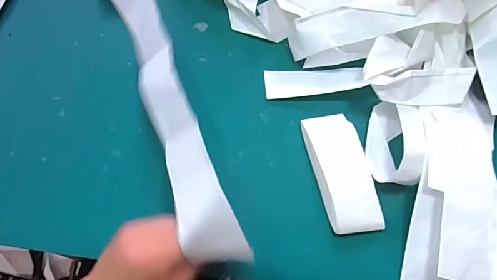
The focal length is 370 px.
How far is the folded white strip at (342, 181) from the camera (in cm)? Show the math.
Edges: (324, 116), (361, 232)
Actual span: about 12.0 cm
Span in the image = sqrt((361 - 324)^2 + (232 - 116)^2) = 122 px
Depth = focal length * actual span / span in the image = 370 * 12.0 / 122 = 36.4 cm
